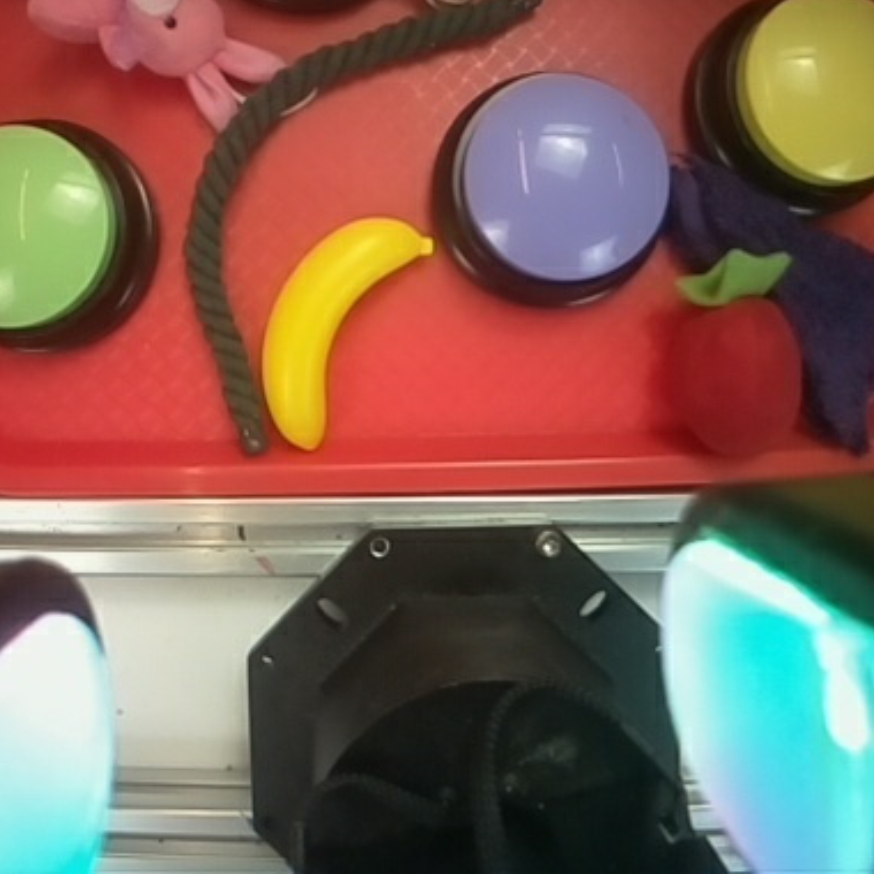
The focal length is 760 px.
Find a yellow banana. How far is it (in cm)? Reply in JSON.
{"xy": [318, 325], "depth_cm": 26.8}
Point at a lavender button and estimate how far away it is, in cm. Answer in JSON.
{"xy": [560, 178], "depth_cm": 25.9}
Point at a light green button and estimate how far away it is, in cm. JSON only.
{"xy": [19, 226], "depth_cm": 25.2}
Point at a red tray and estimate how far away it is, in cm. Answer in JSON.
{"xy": [387, 435], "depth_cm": 28.9}
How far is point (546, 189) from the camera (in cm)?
26.0
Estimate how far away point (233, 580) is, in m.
0.284
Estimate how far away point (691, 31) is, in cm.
29.8
